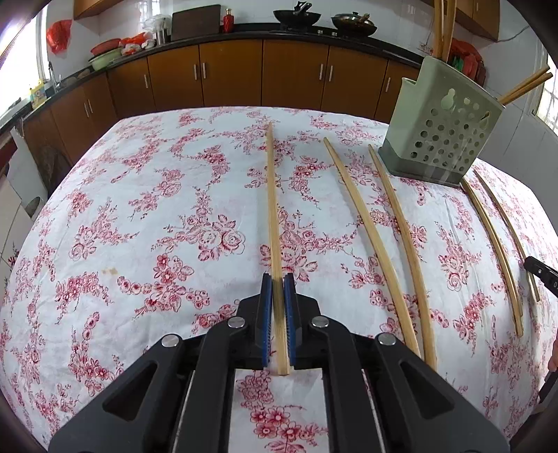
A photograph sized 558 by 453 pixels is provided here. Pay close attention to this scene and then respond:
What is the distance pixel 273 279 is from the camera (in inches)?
4.98

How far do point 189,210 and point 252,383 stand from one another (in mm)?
132

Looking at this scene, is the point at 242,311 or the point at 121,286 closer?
the point at 242,311

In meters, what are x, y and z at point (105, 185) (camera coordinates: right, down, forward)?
(-0.187, -0.044, 0.175)

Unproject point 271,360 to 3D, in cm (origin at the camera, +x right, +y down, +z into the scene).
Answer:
(-0.4, 7.2, 9.9)

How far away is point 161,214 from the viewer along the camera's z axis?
157 mm

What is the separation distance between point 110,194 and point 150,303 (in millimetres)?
133

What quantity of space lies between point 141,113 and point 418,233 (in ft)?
5.582

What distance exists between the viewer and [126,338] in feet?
0.310

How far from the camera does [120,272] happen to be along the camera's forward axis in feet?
0.399

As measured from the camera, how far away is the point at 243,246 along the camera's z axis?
0.145 meters

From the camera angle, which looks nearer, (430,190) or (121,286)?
(121,286)

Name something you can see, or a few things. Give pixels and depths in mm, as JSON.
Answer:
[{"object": "green holder", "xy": [443, 136], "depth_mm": 164}]

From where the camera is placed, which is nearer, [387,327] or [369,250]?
[387,327]

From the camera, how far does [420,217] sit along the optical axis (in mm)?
174

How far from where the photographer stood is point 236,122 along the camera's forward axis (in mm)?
256

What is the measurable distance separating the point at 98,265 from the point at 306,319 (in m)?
0.156

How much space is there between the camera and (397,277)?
0.134m
